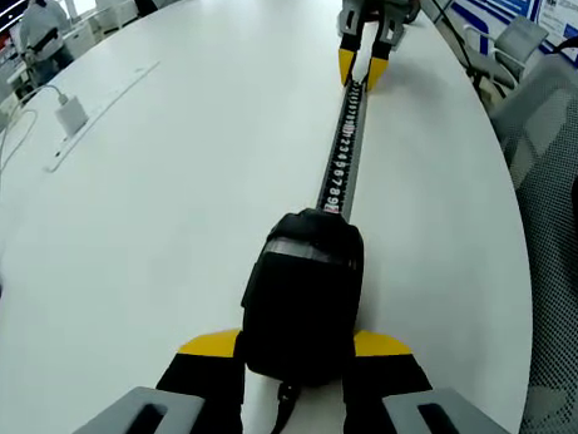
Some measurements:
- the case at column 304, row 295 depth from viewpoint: 9.1 cm
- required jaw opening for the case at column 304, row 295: 4.2 cm
